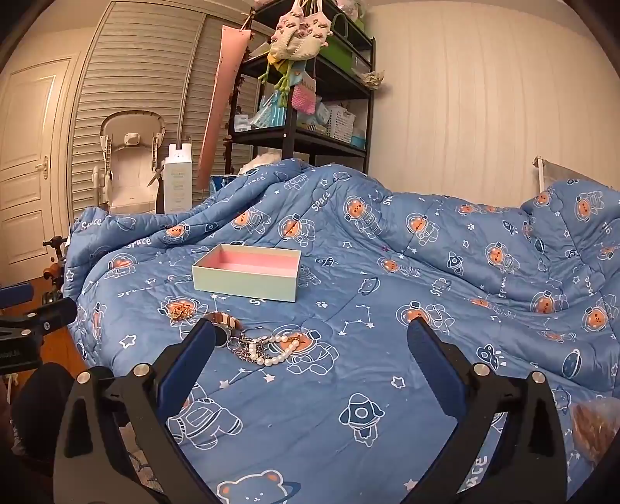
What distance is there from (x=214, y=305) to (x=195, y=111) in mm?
1810

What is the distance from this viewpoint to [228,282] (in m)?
0.411

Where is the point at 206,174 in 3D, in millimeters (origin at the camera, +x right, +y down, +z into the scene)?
(-510, -373, 1059)

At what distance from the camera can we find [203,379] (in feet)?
0.725

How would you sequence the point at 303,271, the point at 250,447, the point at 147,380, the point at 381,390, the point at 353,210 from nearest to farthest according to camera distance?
the point at 147,380
the point at 250,447
the point at 381,390
the point at 303,271
the point at 353,210

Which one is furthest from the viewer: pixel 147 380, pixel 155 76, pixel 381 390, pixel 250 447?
pixel 155 76

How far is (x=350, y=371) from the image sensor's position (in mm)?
271

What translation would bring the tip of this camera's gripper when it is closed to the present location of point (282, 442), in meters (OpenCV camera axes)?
(-0.026, 0.138, 0.034)

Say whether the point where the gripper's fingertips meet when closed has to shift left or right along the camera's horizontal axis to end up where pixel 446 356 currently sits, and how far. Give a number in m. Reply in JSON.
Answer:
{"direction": "right", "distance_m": 0.050}

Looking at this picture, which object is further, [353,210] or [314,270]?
[353,210]

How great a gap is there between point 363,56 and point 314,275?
175.4 centimetres

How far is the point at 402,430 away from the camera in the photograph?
17.9 cm

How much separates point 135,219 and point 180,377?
624mm

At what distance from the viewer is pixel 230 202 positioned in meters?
0.674

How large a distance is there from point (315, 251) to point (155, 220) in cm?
46.2

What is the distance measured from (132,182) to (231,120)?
31.94 inches

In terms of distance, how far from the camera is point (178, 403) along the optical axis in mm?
60

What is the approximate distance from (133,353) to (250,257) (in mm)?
358

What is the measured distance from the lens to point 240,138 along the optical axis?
1146 millimetres

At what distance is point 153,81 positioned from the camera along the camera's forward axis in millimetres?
1120

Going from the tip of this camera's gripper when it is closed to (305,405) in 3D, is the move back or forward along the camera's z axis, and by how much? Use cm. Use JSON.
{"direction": "forward", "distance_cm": 8.4}

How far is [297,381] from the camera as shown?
24.8cm

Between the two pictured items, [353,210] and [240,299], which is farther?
[353,210]

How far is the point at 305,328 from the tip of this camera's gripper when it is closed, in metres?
0.243

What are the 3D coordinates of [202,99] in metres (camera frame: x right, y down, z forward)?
(-0.868, -1.229, 1.513)

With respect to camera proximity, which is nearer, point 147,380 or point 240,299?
point 147,380

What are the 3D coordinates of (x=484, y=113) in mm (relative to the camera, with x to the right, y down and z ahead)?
(1050, -818, 963)
